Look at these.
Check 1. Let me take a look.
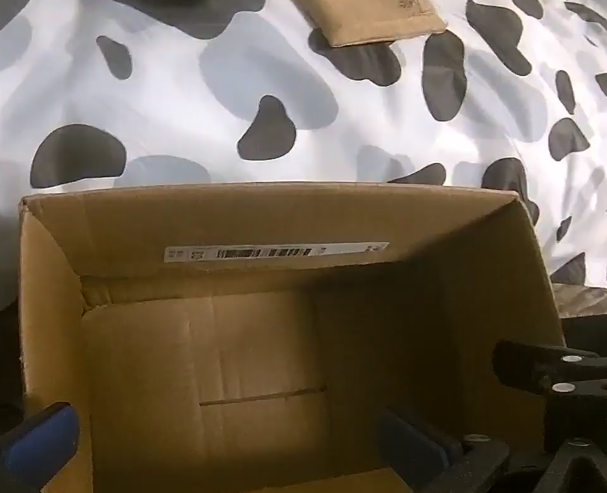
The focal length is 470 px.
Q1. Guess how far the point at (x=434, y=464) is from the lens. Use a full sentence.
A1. From the viewpoint of this photo, the point at (x=434, y=464) is 10 cm away.

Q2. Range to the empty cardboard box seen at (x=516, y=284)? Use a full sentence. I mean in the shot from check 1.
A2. As far as I can tell, the empty cardboard box seen at (x=516, y=284) is 25 cm from the camera.

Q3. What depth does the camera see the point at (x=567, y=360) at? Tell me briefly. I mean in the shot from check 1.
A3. The point at (x=567, y=360) sits 13 cm from the camera.

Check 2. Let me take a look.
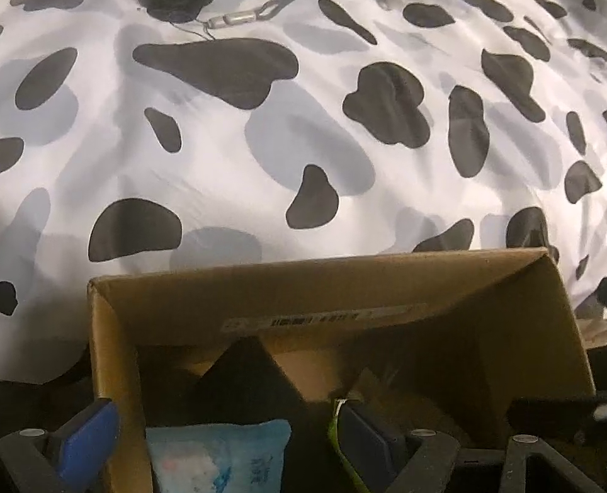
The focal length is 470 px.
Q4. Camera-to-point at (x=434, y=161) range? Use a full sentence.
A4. The camera sees the point at (x=434, y=161) at a depth of 31 cm.

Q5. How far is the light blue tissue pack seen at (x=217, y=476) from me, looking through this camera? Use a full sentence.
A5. Looking through the camera, the light blue tissue pack seen at (x=217, y=476) is about 23 cm away.

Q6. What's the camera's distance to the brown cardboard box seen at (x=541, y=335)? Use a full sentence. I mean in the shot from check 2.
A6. The depth at the brown cardboard box seen at (x=541, y=335) is 26 cm.

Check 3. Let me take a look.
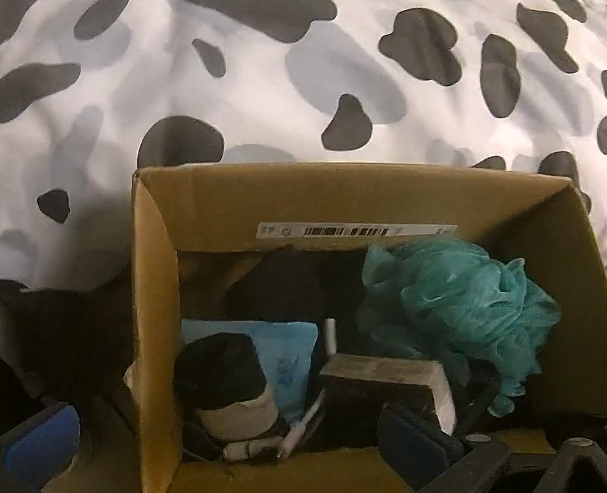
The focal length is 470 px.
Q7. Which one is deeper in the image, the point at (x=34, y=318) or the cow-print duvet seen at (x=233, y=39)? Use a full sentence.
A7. Depth comparison of the cow-print duvet seen at (x=233, y=39) and the point at (x=34, y=318): the farther is the point at (x=34, y=318).

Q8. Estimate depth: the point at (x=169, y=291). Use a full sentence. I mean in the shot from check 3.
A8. Seen from the camera, the point at (x=169, y=291) lies at a depth of 25 cm.

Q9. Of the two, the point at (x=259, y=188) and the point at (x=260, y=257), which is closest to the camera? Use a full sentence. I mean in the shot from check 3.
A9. The nearer to the camera, of the point at (x=259, y=188) and the point at (x=260, y=257), is the point at (x=259, y=188).

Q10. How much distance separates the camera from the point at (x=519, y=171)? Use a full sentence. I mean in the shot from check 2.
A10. Relative to the camera, the point at (x=519, y=171) sits at a depth of 33 cm.

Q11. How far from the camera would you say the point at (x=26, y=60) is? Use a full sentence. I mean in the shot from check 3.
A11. The point at (x=26, y=60) has a depth from the camera of 24 cm.

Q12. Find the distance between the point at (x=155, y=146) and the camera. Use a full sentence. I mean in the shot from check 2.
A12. The point at (x=155, y=146) has a depth from the camera of 24 cm.

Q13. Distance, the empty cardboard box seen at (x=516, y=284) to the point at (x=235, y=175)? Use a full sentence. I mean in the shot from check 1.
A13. The estimated distance from the point at (x=235, y=175) to the empty cardboard box seen at (x=516, y=284) is 17 cm.

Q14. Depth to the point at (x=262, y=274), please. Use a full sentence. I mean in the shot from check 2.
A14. In camera coordinates, the point at (x=262, y=274) has a depth of 20 cm.

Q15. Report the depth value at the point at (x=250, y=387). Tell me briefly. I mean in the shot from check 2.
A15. The point at (x=250, y=387) is at a depth of 25 cm.

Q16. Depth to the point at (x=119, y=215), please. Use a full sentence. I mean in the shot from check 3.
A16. Relative to the camera, the point at (x=119, y=215) sits at a depth of 26 cm.

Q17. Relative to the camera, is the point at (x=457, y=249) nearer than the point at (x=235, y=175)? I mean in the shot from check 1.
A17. no

